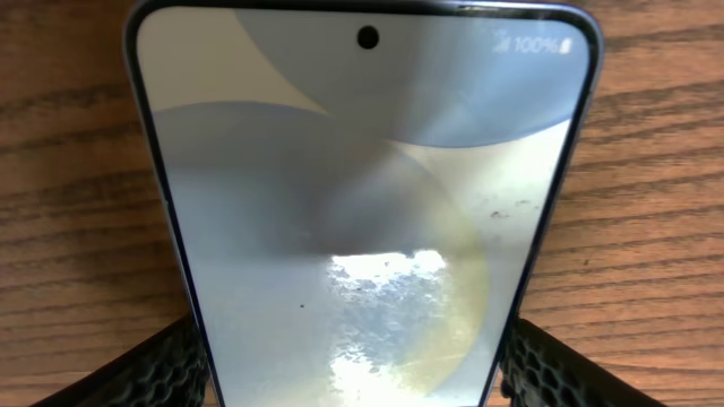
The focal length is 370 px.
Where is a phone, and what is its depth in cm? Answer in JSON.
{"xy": [363, 123], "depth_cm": 6.3}
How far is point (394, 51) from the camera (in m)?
0.06
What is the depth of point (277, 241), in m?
0.07
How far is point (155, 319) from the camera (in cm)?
9.5
